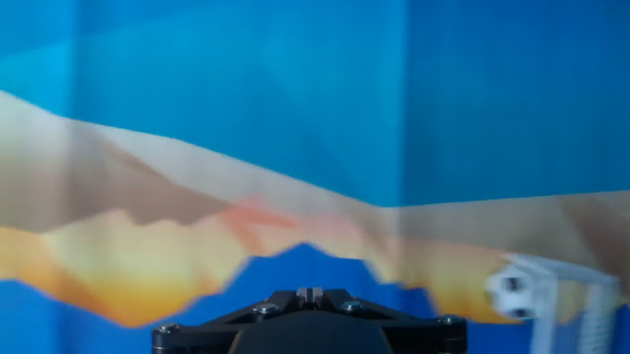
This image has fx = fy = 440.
### Guess how far point x=414, y=25 is from the lens. Answer in m. Tell me briefly.
In camera coordinates, point x=414, y=25 has a depth of 0.349 meters.

### what is distance between point x=414, y=25 and point x=394, y=220
Answer in m. Tell me briefly.
The direct distance between point x=414, y=25 and point x=394, y=220 works out to 0.154 meters.

### what's the real distance point x=114, y=118 to point x=54, y=307
Answer in m. Tell me briefly.
From point x=114, y=118 to point x=54, y=307 it is 0.151 meters.

### At what distance from the camera does point x=54, y=307 appear (m)? Tell me briefly.
The estimated depth of point x=54, y=307 from the camera is 0.340 meters.

### Along the viewing direction, how far away is point x=394, y=220 (m)? Tell me briefly.
Measured from the camera, point x=394, y=220 is 0.346 meters away.

### Please tell me the depth of point x=114, y=118 as seen from the camera. Answer in m. Tell me briefly.
Relative to the camera, point x=114, y=118 sits at a depth of 0.341 meters.

